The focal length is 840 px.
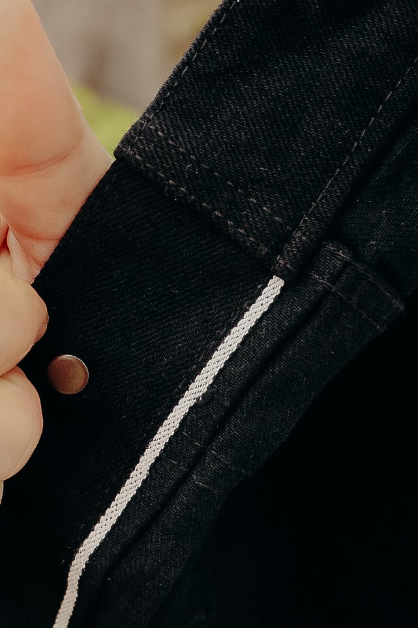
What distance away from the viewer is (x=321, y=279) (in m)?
0.62

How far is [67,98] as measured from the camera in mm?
620

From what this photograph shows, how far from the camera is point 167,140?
627 millimetres

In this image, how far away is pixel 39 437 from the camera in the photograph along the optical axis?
635 mm

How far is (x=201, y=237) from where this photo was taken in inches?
25.1

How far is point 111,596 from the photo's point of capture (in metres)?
0.70

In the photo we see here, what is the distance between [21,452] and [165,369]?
4.9 inches

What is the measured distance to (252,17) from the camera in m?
0.62

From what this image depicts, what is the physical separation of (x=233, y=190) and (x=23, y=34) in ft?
0.58

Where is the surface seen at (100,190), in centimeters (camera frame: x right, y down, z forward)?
(-8, -9, 64)

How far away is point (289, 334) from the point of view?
2.05 feet

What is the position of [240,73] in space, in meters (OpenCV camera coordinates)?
(0.02, -0.18, 0.63)

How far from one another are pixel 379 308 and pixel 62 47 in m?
6.29

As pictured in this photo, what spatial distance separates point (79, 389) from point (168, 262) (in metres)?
0.12

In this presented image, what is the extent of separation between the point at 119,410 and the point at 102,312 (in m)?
0.08

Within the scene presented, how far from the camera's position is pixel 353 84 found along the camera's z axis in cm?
62

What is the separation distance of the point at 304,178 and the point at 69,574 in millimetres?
372

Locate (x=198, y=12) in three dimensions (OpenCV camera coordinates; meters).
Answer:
(-0.10, -3.14, 8.86)
